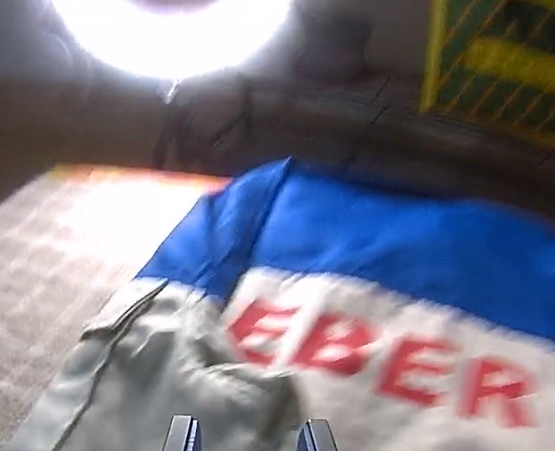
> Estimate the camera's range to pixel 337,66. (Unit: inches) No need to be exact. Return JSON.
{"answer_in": 38}
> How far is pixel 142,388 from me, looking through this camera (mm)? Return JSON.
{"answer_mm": 263}
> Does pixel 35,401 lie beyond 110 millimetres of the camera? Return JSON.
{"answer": true}
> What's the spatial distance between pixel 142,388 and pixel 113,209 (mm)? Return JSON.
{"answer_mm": 251}
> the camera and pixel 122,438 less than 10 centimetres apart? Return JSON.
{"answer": false}
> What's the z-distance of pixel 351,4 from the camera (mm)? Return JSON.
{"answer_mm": 953}
